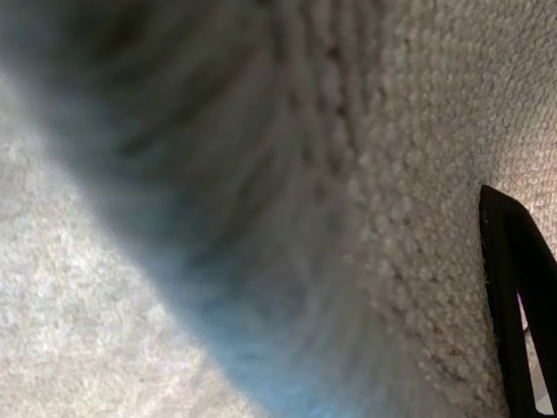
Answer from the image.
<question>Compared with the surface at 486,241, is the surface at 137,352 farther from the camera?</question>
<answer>Yes.</answer>
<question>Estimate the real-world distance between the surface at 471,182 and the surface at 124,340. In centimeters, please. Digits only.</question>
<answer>27.3</answer>
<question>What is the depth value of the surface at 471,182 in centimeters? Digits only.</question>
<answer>10.9</answer>
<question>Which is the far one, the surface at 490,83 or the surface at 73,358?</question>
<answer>surface at 73,358</answer>
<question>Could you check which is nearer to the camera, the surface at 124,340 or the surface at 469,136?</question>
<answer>surface at 469,136</answer>
